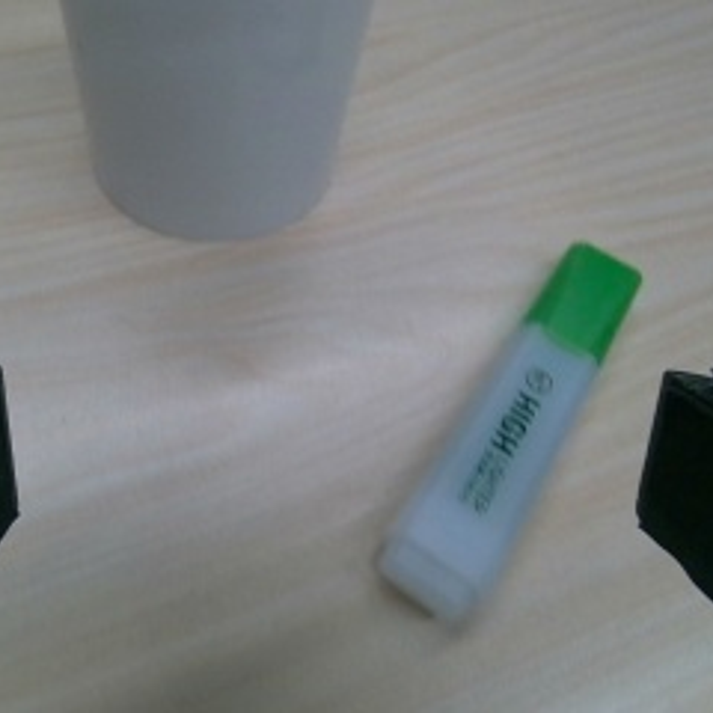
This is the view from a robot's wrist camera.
Which is more close to camera, the white cup near 218,78 or the green cap near 583,301?
the white cup
Does a 10 millimeters opening suffice to grasp the marker near 461,518 across its width?
no
Estimate the true distance between the marker near 461,518 and the white cup near 218,78.
118 millimeters
